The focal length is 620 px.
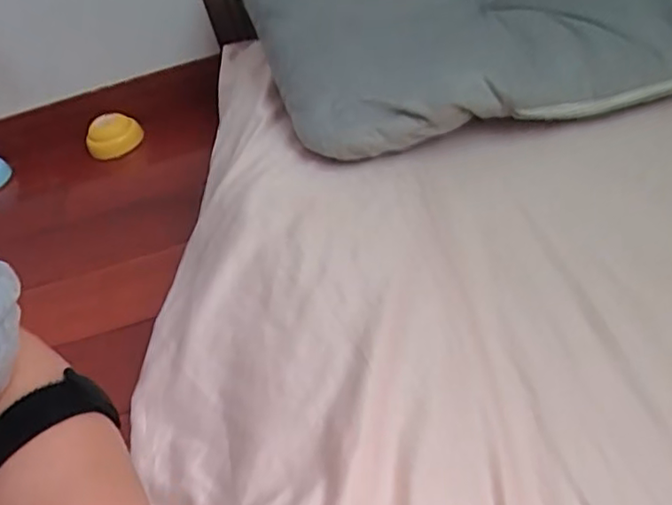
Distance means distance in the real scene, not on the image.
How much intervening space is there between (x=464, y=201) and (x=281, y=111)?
24.4cm

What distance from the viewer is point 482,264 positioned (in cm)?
49.2

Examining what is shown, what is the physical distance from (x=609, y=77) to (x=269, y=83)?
1.210ft

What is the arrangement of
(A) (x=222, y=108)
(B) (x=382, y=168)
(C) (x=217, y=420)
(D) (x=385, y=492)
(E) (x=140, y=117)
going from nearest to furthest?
(D) (x=385, y=492) < (C) (x=217, y=420) < (B) (x=382, y=168) < (A) (x=222, y=108) < (E) (x=140, y=117)

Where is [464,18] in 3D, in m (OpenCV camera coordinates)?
(0.141, -0.257, 0.683)

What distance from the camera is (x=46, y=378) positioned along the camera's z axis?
0.298 m

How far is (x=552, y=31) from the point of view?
642 millimetres

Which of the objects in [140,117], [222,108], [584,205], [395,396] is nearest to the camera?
[395,396]

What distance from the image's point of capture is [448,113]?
608mm

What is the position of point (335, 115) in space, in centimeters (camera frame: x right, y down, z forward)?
(0.0, -13.4, 61.0)

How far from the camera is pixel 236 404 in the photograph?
443 mm

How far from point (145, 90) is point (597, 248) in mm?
775

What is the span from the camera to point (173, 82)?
40.29 inches

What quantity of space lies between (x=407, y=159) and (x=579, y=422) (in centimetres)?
31.1

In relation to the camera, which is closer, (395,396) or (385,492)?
(385,492)

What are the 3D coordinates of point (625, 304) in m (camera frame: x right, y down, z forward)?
(0.213, 0.039, 0.459)

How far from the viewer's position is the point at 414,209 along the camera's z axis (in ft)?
1.812

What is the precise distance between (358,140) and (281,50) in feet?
0.667

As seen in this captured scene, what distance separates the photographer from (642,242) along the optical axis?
1.633 ft

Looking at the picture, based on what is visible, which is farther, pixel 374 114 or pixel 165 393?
pixel 374 114

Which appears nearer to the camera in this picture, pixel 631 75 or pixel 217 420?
pixel 217 420

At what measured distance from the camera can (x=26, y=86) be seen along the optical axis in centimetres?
102.1

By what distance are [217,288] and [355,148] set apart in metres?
0.188
